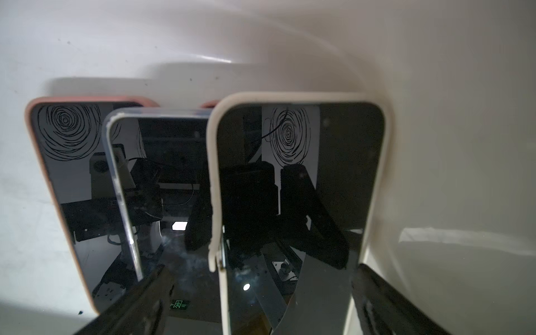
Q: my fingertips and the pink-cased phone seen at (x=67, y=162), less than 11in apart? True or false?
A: True
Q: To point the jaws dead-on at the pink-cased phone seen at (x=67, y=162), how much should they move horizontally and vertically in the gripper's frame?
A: Left: 4.4in, up: 1.7in
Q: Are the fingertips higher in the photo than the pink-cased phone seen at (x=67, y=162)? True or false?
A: False
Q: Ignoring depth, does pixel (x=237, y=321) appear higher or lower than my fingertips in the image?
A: Lower
